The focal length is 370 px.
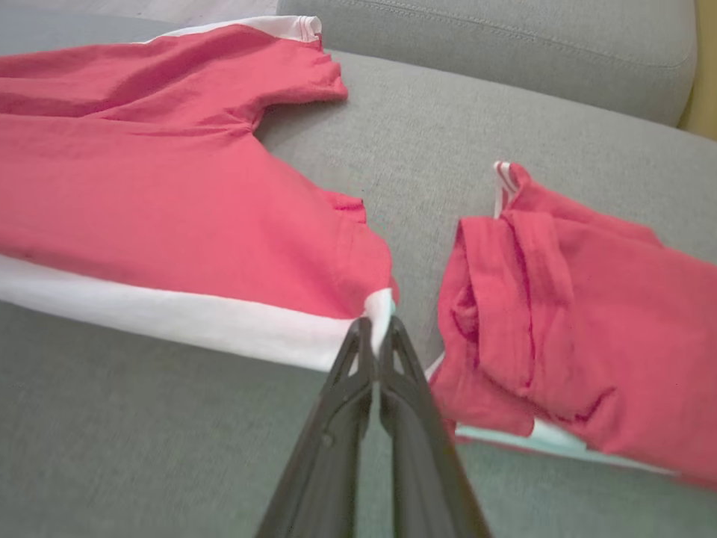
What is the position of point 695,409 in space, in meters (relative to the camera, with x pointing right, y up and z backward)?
(0.148, -0.061, -0.148)

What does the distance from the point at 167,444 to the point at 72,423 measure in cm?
5.5

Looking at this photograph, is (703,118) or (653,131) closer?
(653,131)

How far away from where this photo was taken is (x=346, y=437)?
6.7 cm

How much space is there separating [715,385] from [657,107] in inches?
16.74

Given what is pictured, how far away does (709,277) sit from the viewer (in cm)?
18.5

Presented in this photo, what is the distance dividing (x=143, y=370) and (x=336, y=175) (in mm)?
168

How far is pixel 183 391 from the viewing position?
193 mm

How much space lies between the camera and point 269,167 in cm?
21.1

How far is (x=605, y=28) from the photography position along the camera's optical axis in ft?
1.387

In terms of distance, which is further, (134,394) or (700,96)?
(700,96)

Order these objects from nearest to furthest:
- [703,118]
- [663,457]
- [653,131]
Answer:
[663,457], [653,131], [703,118]

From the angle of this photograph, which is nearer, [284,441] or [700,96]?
[284,441]

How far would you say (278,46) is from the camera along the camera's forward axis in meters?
0.334

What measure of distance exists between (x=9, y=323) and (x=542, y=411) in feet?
0.980

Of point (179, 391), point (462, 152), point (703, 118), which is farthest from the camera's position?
point (703, 118)

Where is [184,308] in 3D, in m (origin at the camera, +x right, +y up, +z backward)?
(-0.062, -0.014, -0.132)

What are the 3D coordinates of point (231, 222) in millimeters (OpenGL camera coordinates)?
(-60, 22, -180)

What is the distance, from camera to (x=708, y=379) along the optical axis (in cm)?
15.3

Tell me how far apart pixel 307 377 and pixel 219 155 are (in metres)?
0.137

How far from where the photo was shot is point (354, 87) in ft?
1.057

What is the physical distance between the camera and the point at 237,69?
1.009 ft

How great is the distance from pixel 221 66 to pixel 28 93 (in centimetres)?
13.2
